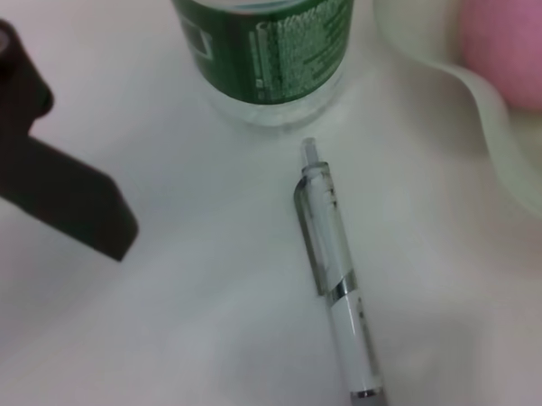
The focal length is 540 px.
Prompt: what is distance between the spot at pixel x=110, y=170 and the spot at pixel x=286, y=273
(a) 8.2 cm
(b) 11.7 cm
Response: a

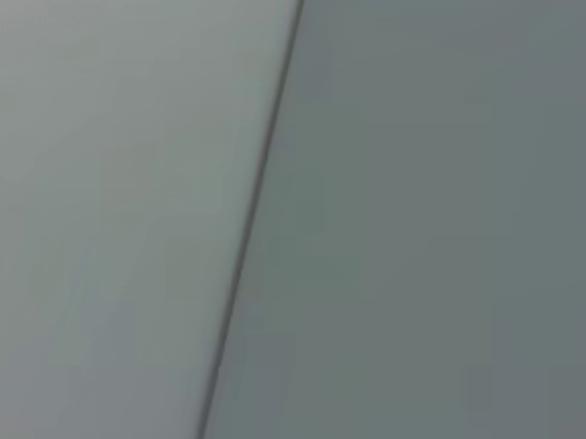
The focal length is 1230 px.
Prompt: what is distance between the spot at pixel x=437, y=278 and the spot at pixel x=192, y=43
(a) 26.1 cm
(b) 13.1 cm
(c) 52.1 cm
(d) 103.7 cm
Response: a

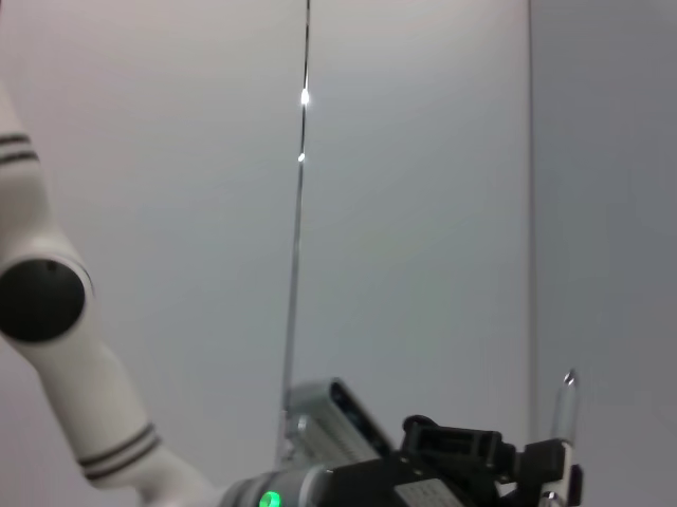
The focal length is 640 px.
Prompt: what is distance between the spot at pixel x=231, y=142 and the spot at pixel x=315, y=31
(a) 2.7 cm
(b) 10.6 cm
(c) 5.4 cm
(d) 21.0 cm
Response: d

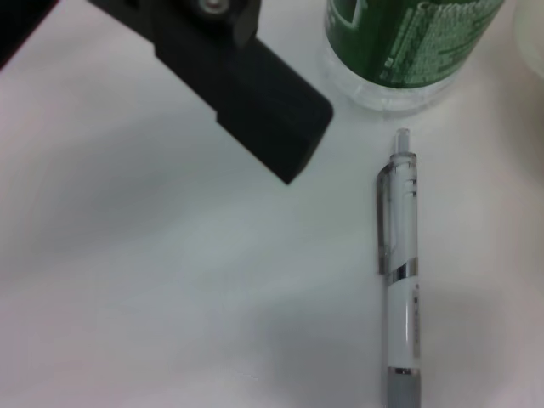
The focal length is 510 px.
Prompt: what is distance between the spot at pixel x=395, y=25 and the spot at pixel x=502, y=122
(a) 8.9 cm
(b) 18.6 cm
Response: a

